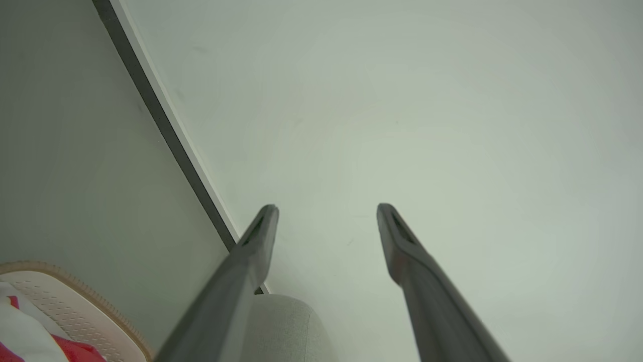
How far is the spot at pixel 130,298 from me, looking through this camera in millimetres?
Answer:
512
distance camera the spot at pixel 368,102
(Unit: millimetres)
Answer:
585
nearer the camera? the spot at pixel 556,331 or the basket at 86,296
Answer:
basket at 86,296
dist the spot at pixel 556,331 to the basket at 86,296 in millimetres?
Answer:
1545
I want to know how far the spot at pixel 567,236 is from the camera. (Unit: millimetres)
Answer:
734
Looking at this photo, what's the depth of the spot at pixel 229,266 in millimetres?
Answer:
77
